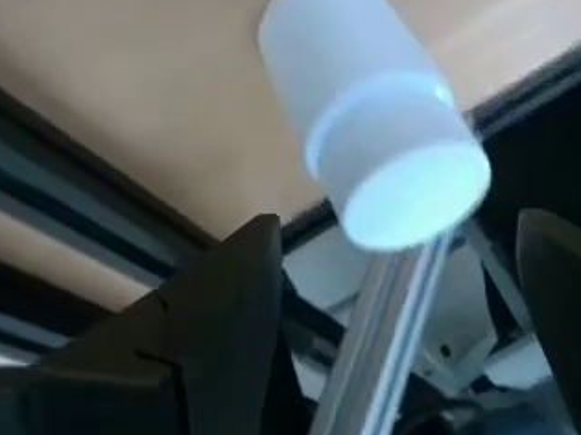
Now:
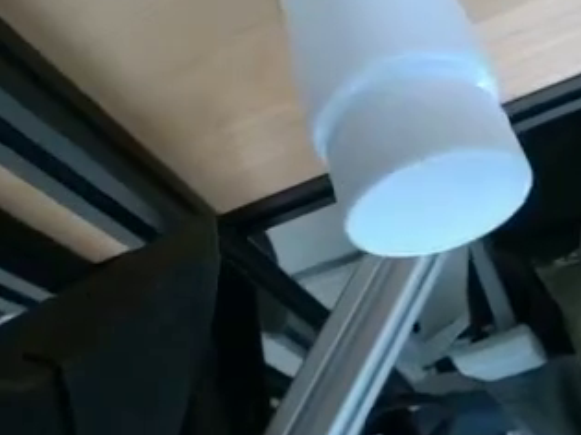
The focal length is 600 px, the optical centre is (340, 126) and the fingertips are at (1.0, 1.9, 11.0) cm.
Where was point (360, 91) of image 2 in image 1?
[337, 115]
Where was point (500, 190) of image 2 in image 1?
[463, 176]
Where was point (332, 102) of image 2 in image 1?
[317, 127]
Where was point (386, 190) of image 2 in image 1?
[371, 189]
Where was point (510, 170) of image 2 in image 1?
[468, 159]
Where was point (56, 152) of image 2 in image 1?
[87, 212]
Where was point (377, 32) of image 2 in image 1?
[343, 66]
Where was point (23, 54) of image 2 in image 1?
[47, 132]
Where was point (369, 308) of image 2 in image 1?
[382, 313]
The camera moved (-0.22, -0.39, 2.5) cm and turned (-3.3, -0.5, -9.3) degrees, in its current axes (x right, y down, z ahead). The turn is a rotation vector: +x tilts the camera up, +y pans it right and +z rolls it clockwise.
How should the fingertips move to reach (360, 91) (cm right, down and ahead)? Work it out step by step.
In image 1: (337, 115)
Lens distortion: small
With the camera's turn undone = (337, 115) rotated by (3.3, 0.5, 9.3) degrees = (347, 81)
Shift in x = 347 - 360 = -13 px
Pixels from centre = 347 - 340 = 7 px
Depth = (focal length · move right - pixels from centre · move ahead) / shift = (600 · (-0.22) - 7 · 2.5) / (-13) = (-132 - 17.5) / (-13) = -149.5 / (-13) = 11.5 cm
Right of the camera = (x - centre x) · depth / focal length = (360 - 340) · 11.5 / 600 = 0.4 cm
Down from the camera = (y - centre y) · depth / focal length = (91 - 126) · 11.5 / 600 = -0.7 cm
From the fingertips = (right, down, depth) - fingertips = (0.4, -0.7, 11.5) - (1.0, 1.9, 11.0) = (-0.6, -2.6, 0.5) cm
Between the fingers? no
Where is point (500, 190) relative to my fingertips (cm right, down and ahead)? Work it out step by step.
In image 1: (463, 176)
Lens distortion: small
With the camera's turn undone = (463, 176) rotated by (3.3, 0.5, 9.3) degrees = (461, 161)
Shift in x = 461 - 500 = -39 px
Pixels from centre = 461 - 340 = 121 px
Depth = (focal length · move right - pixels from centre · move ahead) / shift = (600 · (-0.22) - 121 · 2.5) / (-39) = (-132 - 302.5) / (-39) = -434.5 / (-39) = 11.1 cm
Right of the camera = (x - centre x) · depth / focal length = (500 - 340) · 11.1 / 600 = 3.0 cm
Down from the camera = (y - centre y) · depth / focal length = (190 - 126) · 11.1 / 600 = 1.2 cm
From the fingertips = (right, down, depth) - fingertips = (3.0, 1.2, 11.1) - (1.0, 1.9, 11.0) = (2.0, -0.7, 0.1) cm
Between the fingers? yes
